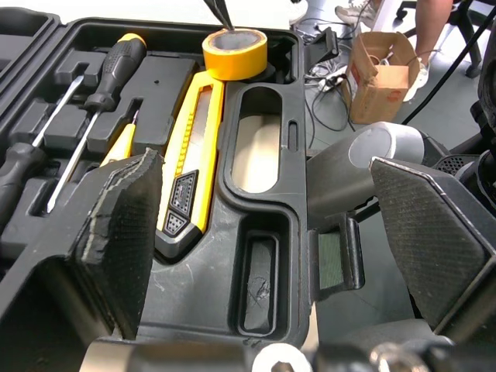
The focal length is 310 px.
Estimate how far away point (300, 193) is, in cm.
15.8
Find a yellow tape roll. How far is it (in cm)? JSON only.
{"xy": [235, 63], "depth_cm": 21.1}
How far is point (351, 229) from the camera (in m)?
0.143
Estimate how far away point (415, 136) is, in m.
0.350
